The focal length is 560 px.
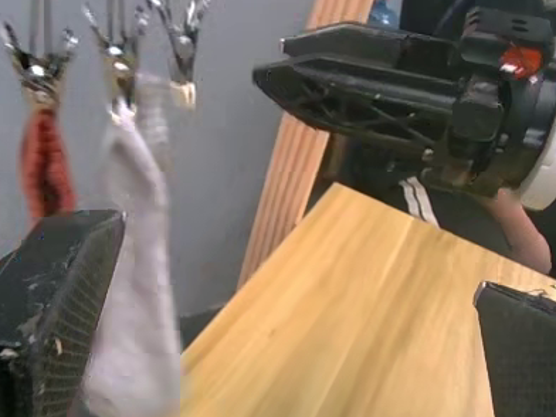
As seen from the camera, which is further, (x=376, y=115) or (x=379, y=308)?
(x=379, y=308)

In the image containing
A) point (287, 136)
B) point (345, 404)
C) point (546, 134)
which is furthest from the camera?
point (287, 136)

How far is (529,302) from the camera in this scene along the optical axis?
0.307ft

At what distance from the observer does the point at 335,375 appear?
388 millimetres

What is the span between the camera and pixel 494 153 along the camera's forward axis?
0.185 metres

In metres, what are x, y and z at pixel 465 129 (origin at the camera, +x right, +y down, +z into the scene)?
(0.059, -0.025, 0.178)

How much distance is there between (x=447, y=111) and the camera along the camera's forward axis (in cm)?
17.8

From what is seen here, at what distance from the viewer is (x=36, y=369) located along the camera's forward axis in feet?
0.204

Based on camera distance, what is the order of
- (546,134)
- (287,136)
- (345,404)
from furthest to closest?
(287,136) > (345,404) > (546,134)

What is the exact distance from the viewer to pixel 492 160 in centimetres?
18.6

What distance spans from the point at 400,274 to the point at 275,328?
132 mm

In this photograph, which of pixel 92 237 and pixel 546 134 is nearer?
pixel 92 237

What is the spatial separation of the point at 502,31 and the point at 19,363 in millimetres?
181

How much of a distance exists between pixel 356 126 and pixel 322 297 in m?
0.288

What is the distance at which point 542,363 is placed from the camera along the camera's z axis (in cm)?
8.4

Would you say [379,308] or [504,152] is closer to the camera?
[504,152]

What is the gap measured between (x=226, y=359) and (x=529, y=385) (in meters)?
0.329

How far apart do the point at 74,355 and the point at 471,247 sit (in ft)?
1.670

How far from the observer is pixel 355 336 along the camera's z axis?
422 millimetres

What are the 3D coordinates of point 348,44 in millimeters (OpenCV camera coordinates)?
(26, -61, 213)

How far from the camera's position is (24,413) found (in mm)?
63

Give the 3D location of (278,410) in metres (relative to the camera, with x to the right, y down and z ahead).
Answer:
(0.000, 0.133, 0.361)

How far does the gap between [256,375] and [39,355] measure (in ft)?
1.108
